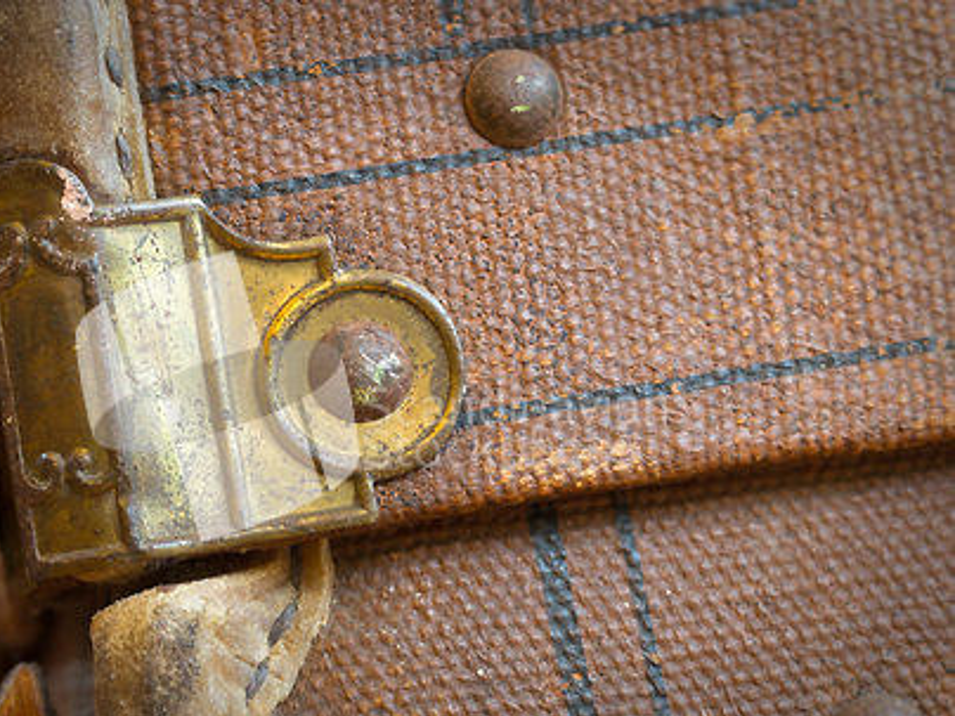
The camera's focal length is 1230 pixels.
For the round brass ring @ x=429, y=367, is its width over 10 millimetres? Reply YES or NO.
YES.
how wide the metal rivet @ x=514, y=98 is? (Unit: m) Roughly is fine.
roughly 0.01 metres
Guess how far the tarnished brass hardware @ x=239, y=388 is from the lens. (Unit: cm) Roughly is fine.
Its depth is about 12 centimetres.
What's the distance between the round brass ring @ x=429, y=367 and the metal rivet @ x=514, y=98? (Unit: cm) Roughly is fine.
Straight line: 3 centimetres.
